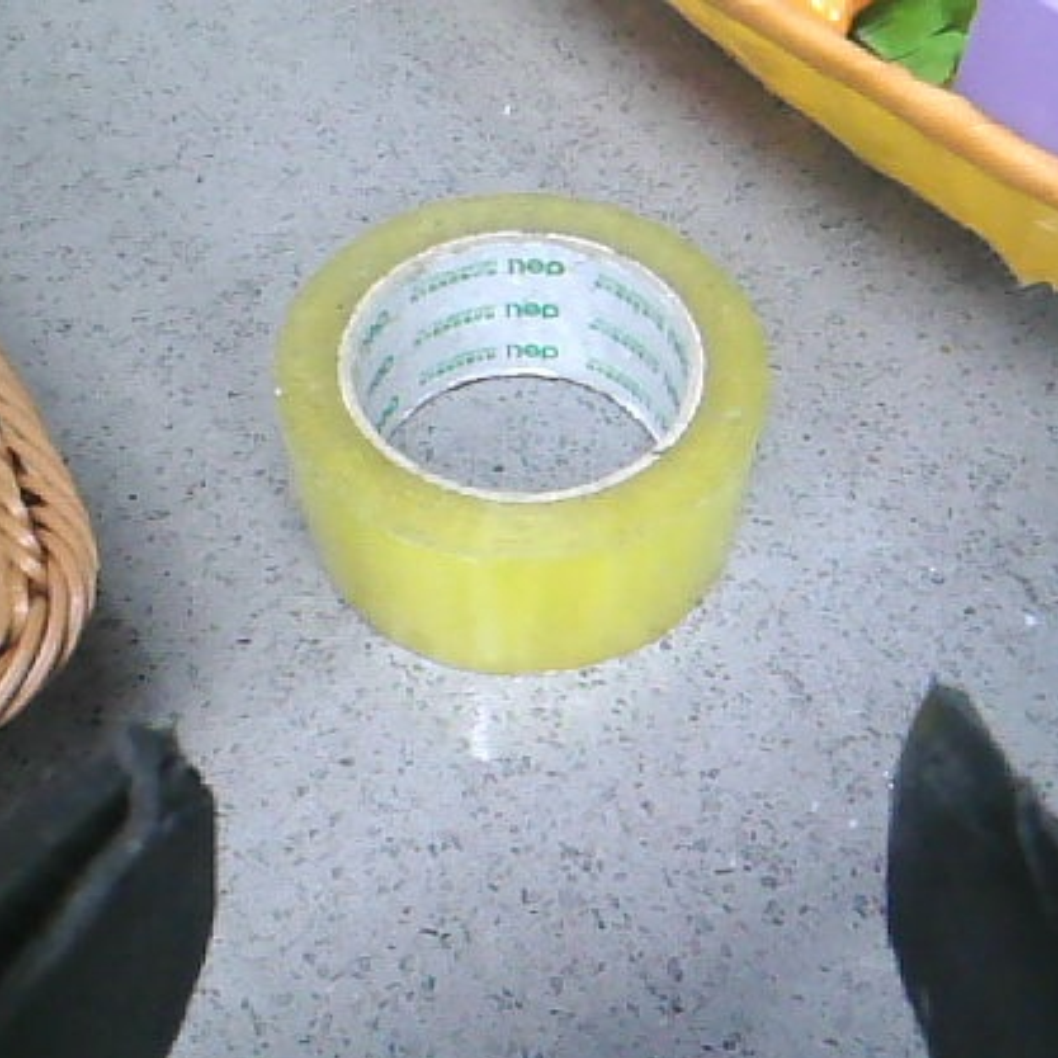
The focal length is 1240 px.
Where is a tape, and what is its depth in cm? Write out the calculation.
Pixel: (508, 285)
Opposite edges: (523, 196), (523, 671)
Apparent size = 671 − 196 = 475 px
Physical size ≈ 11.8 cm
Depth = focal length × physical size / apparent size = 1240 × 11.8 / 475 = 30.8 cm
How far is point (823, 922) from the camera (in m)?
0.26
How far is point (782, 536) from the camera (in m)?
0.31
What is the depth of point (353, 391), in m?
0.27
